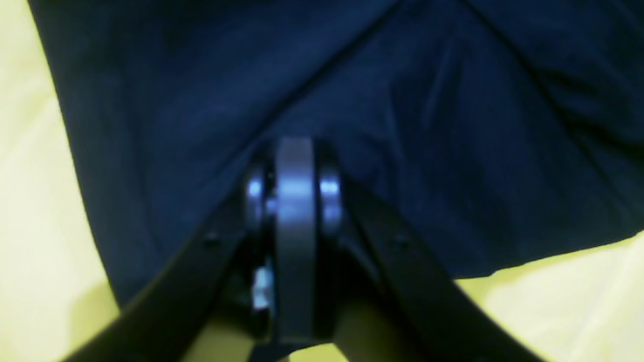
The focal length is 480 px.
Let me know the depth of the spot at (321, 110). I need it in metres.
0.19 m

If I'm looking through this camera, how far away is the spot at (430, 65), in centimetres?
21 cm

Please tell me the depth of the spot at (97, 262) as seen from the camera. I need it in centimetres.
16 cm

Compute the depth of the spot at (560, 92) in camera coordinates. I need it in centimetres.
23 cm

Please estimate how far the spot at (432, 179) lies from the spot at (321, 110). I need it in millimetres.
57 mm

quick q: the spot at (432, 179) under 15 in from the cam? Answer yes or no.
yes

